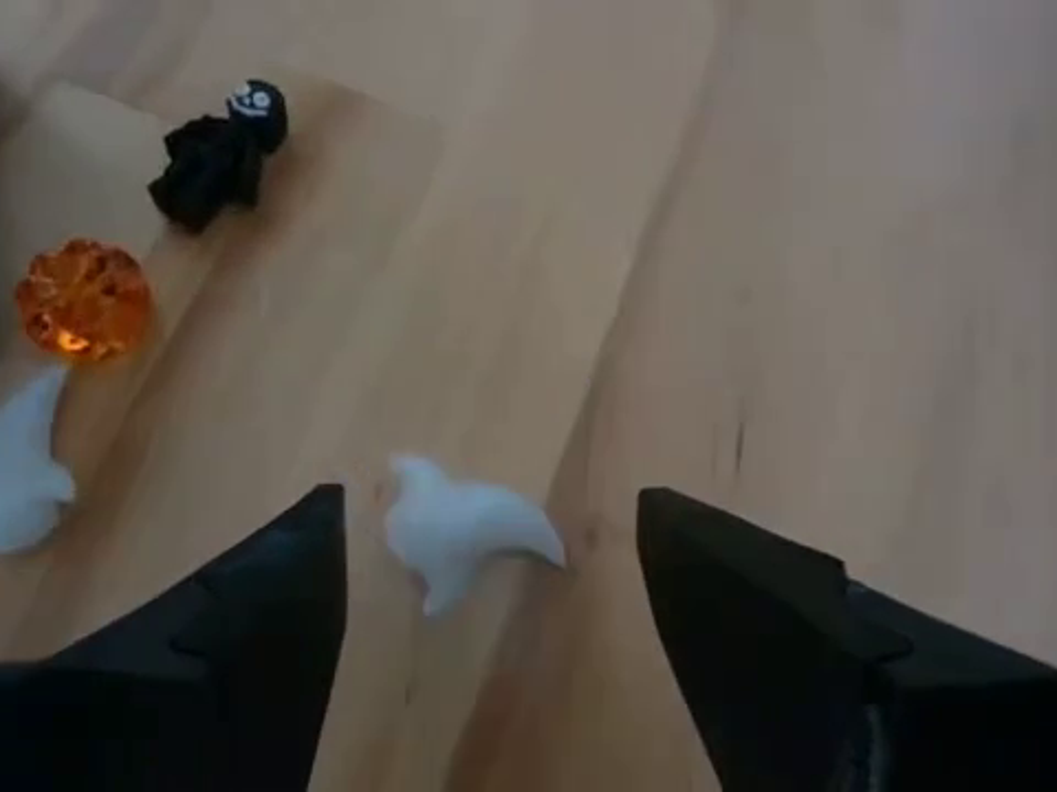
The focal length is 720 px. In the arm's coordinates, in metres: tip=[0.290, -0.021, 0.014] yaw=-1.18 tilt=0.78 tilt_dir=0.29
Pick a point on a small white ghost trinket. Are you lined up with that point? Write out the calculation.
Small white ghost trinket: at (467, 531)
Going straight down, the gripper lands at: (491, 555)
Gap right in the image ≈ -0.004 m
Gap up in the image ≈ 0.004 m
Image right, in the arm's axes = (cos(yaw), sin(yaw)) = (cos(-1.18), sin(-1.18)) = (0.381, -0.925)
Image up, in the arm's axes = (-sin(yaw), cos(yaw)) = (0.925, 0.381)
Move = gap right × image right + gap up × image up = -0.004 × (0.381, -0.925) + 0.004 × (0.925, 0.381) = (0.002, 0.005) m
New position = tip + move = (0.290, -0.021) + (0.002, 0.005) = (0.292, -0.016) m
Distance to move = √(0.002² + 0.005²) = 0.005 m
Lined up (within 0.02 m)? 0.005 < 0.02, so yes
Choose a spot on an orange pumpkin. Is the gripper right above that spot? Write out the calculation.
Orange pumpkin: at (80, 302)
Going straight down, the gripper lands at: (491, 555)
Gap right in the image ≈ -0.077 m
Gap up in the image ≈ 0.044 m
Image right, in the arm's axes = (cos(yaw), sin(yaw)) = (cos(-1.18), sin(-1.18)) = (0.381, -0.925)
Image up, in the arm's axes = (-sin(yaw), cos(yaw)) = (0.925, 0.381)
Move = gap right × image right + gap up × image up = -0.077 × (0.381, -0.925) + 0.044 × (0.925, 0.381) = (0.011, 0.088) m
New position = tip + move = (0.290, -0.021) + (0.011, 0.088) = (0.301, 0.067) m
Distance to move = √(0.011² + 0.088²) = 0.089 m
Lined up (within 0.02 m)? 0.089 ≥ 0.02, so no
